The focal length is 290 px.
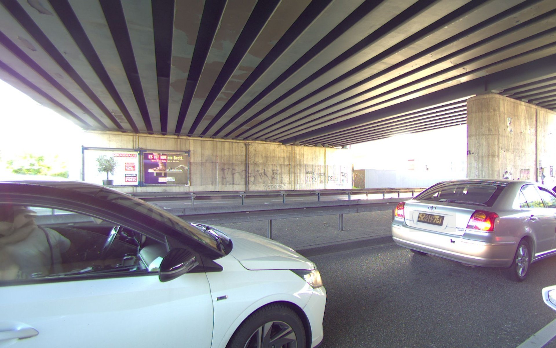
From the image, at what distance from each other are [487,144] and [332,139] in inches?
774

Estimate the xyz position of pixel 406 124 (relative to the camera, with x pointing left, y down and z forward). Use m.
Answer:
(-9.65, -3.79, 21.76)

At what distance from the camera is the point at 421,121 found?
815 inches

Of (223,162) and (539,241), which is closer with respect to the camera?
(539,241)

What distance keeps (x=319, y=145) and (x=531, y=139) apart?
1976cm

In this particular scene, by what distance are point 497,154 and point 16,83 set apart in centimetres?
2041

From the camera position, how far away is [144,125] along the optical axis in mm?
23741

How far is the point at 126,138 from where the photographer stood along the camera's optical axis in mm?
22385

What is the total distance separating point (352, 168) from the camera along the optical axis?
38.5 meters

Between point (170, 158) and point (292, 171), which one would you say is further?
point (292, 171)

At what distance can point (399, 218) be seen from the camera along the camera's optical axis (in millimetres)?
4945

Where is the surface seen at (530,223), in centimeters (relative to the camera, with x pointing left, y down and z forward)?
(-379, 68, 432)

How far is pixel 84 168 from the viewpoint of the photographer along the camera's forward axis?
20964 mm

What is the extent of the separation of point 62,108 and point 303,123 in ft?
51.1

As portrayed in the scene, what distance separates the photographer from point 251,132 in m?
27.5

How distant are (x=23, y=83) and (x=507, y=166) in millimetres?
21106

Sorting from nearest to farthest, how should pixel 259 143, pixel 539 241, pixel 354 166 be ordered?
pixel 539 241 → pixel 259 143 → pixel 354 166

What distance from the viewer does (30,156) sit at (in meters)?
42.7

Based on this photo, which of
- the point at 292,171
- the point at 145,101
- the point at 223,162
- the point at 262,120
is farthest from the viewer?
the point at 292,171

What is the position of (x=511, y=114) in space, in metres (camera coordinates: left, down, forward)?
(-10.58, -2.68, 13.01)

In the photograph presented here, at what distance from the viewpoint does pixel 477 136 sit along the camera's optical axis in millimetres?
12245

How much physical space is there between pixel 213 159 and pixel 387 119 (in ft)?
49.2

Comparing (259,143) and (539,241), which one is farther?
(259,143)
